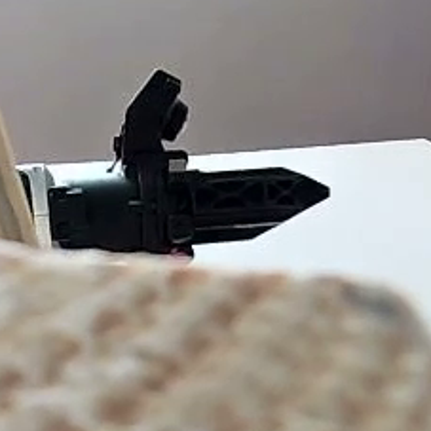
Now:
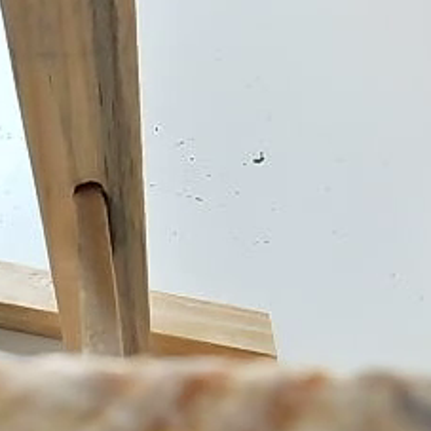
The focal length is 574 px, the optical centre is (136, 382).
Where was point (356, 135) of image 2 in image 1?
[385, 275]
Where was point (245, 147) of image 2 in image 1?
hidden
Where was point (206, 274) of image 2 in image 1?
hidden
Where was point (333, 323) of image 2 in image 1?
hidden
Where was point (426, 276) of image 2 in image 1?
out of view
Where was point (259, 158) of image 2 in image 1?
hidden
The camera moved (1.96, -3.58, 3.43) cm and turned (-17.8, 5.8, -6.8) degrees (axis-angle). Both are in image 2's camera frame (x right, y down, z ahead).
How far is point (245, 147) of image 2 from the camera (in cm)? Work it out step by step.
Same point in image 1: hidden, so can't triangulate
Estimated depth ≈ 43.5 cm
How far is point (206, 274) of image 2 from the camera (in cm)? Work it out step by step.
Same point in image 1: hidden, so can't triangulate
Estimated depth ≈ 35.3 cm
